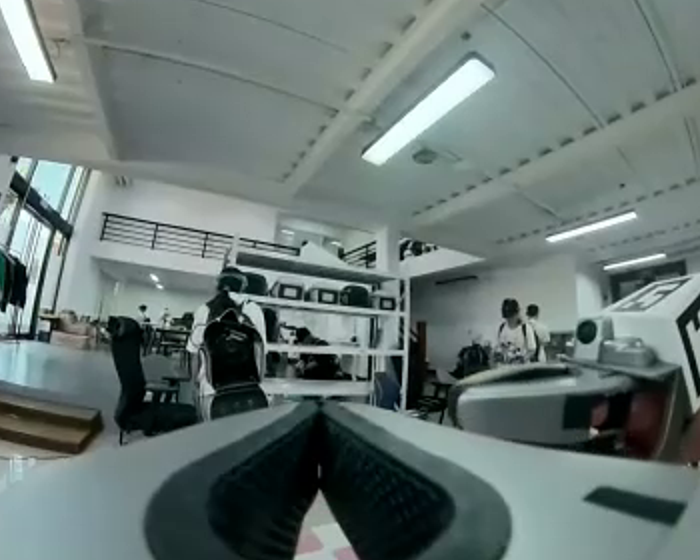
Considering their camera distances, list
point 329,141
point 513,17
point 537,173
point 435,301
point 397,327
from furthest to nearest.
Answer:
1. point 435,301
2. point 397,327
3. point 537,173
4. point 329,141
5. point 513,17

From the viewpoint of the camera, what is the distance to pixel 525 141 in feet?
8.18

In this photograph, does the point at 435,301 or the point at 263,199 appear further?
the point at 435,301

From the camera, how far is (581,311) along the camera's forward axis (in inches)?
188.74

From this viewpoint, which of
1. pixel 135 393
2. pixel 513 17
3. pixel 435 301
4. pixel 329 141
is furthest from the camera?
pixel 435 301

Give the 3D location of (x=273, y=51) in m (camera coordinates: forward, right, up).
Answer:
(1.638, -0.483, 1.515)

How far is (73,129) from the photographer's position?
212.8cm

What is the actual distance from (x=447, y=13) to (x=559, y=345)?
5.38 meters

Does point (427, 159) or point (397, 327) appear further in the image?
point (397, 327)

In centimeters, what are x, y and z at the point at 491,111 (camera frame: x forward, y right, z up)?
(214.9, 116.9, 134.3)

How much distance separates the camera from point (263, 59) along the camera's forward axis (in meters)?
1.70

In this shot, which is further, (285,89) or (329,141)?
(329,141)

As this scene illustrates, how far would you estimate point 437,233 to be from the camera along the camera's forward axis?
4.50 m

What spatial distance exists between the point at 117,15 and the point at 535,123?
10.654 feet

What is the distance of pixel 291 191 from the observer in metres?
3.33

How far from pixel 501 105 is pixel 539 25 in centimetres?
76.2

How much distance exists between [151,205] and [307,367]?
3367 mm

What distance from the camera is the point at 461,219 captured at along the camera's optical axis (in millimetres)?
4213

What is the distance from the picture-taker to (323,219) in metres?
3.60

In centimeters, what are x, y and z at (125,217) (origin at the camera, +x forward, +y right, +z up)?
(374.0, -334.6, 90.8)

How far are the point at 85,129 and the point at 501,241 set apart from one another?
6.15 metres

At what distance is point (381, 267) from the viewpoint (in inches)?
157.25

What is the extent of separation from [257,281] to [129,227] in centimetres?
277.0
